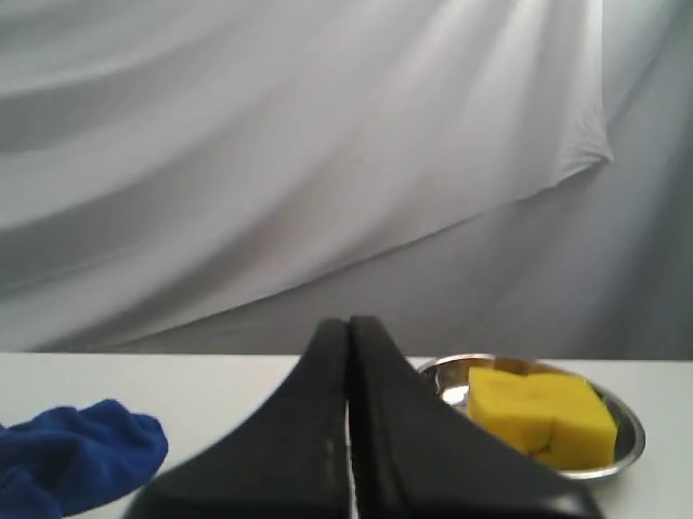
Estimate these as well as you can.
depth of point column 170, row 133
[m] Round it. 1.06 metres
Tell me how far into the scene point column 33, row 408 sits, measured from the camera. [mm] 584 millimetres
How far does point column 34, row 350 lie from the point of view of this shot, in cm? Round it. 114 centimetres
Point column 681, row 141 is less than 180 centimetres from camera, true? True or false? true
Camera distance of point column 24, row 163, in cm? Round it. 105 centimetres
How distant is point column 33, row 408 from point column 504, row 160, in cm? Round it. 93 centimetres
